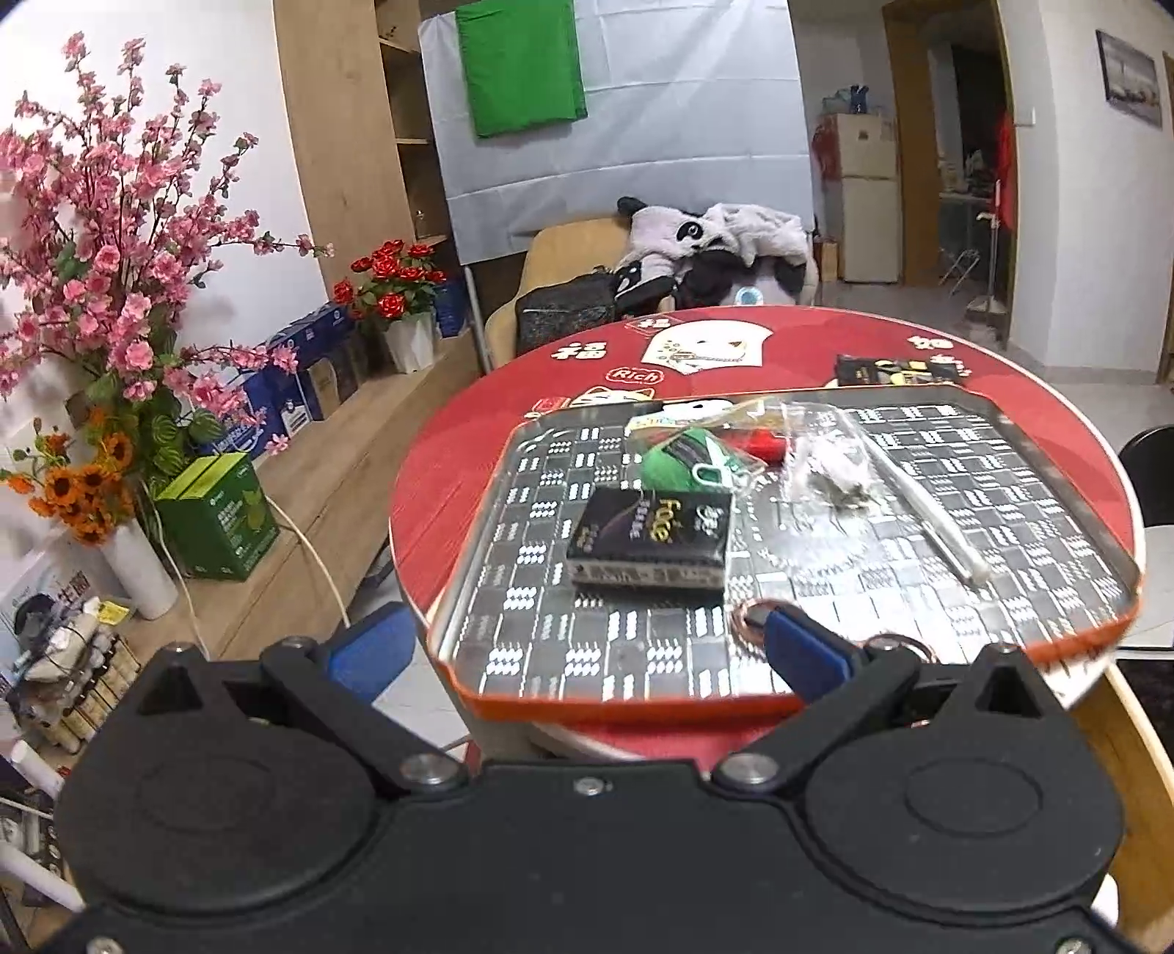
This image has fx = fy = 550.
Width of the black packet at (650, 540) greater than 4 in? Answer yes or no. No
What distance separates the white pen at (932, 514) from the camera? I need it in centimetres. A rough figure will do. 22 cm from the camera.
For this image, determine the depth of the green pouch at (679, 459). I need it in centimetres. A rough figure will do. The camera is 26 cm from the green pouch at (679, 459).
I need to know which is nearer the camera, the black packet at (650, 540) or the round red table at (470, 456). The black packet is nearer.
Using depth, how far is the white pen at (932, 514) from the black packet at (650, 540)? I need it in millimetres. I get 135 mm.
